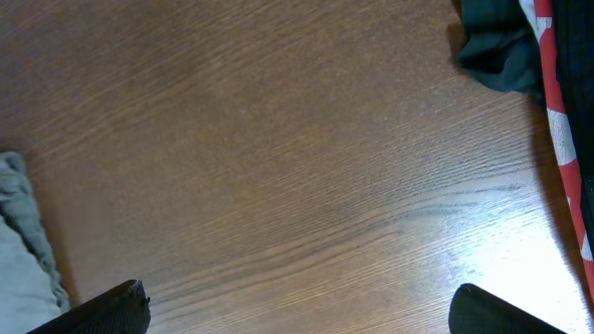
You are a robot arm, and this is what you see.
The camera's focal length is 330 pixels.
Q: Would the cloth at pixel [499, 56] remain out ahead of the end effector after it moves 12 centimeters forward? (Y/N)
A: Y
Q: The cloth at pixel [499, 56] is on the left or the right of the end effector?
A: right
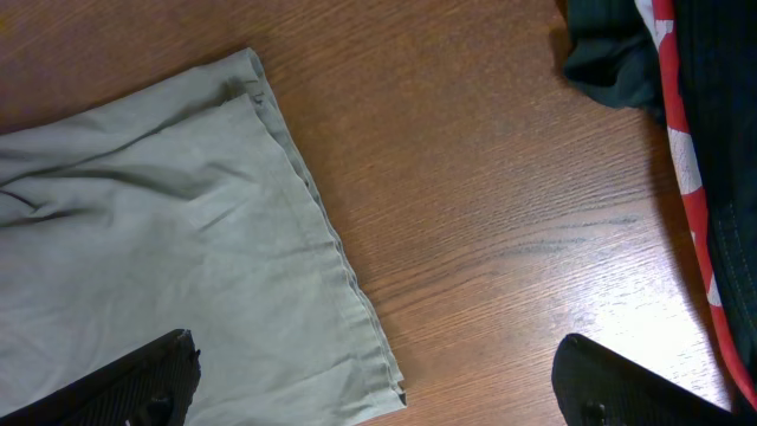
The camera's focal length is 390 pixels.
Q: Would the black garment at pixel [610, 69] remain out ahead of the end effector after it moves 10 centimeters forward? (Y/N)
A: Y
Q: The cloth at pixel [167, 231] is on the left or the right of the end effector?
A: left
